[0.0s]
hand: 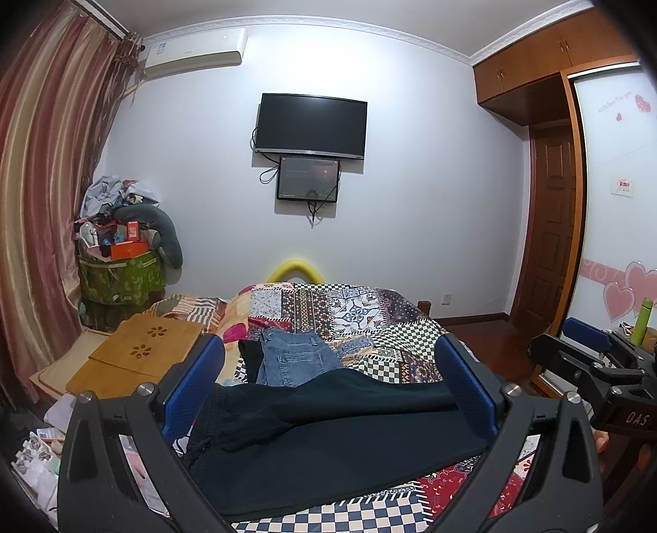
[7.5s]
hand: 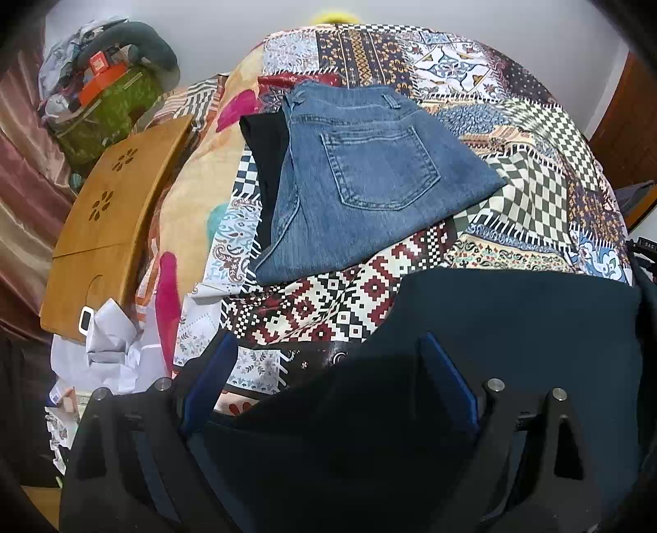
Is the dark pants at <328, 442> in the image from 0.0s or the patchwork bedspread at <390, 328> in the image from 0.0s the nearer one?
the dark pants
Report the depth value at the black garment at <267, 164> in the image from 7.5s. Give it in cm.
31.5 centimetres
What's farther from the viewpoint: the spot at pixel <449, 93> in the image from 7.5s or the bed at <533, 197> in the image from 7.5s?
the spot at pixel <449, 93> in the image from 7.5s
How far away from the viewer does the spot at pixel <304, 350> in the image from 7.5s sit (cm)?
18.7 centimetres
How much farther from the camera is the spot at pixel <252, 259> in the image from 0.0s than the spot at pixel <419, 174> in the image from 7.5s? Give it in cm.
148.5 centimetres
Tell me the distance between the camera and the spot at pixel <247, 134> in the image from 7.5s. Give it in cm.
33.5 centimetres
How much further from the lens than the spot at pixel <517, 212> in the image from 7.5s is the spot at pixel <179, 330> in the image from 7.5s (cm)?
3.2 centimetres
